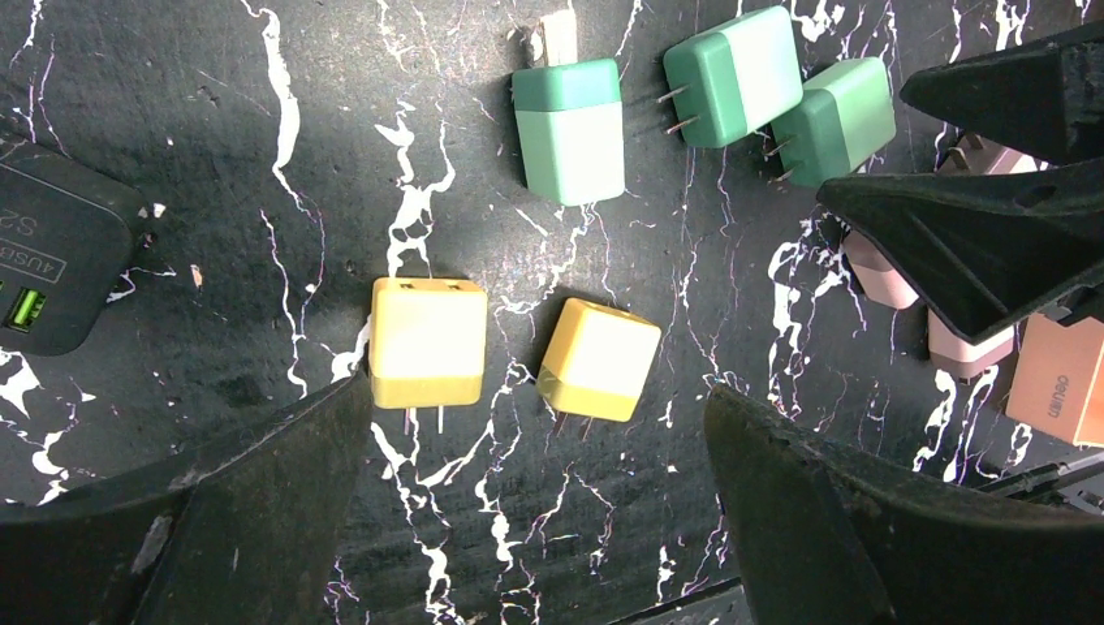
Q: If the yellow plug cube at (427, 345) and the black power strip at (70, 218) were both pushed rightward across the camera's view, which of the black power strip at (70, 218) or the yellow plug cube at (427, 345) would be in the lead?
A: The yellow plug cube.
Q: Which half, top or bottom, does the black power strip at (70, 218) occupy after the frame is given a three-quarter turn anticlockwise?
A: Top.
